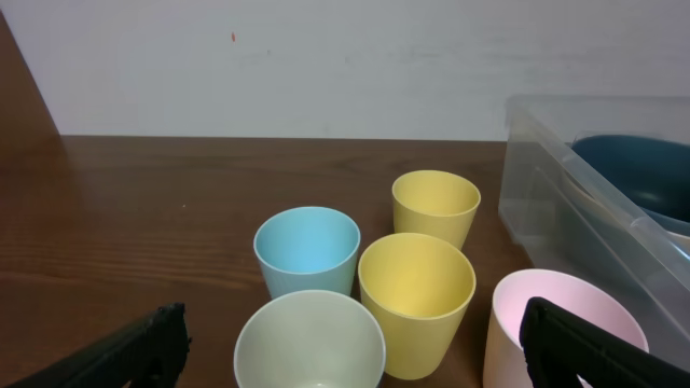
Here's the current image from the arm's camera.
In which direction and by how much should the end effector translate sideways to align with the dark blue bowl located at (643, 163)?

Just about 31.7 cm to the right.

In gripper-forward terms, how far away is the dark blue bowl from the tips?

Roughly 27.9 cm ahead of the tips.

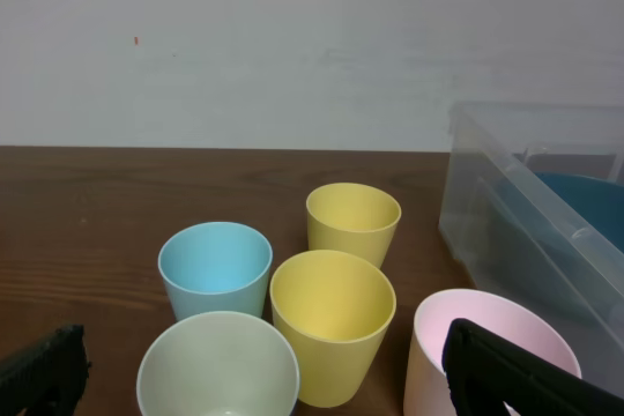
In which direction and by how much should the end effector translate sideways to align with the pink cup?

Just about 14.3 cm to the right.

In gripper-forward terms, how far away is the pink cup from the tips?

Roughly 10.0 cm ahead of the tips.

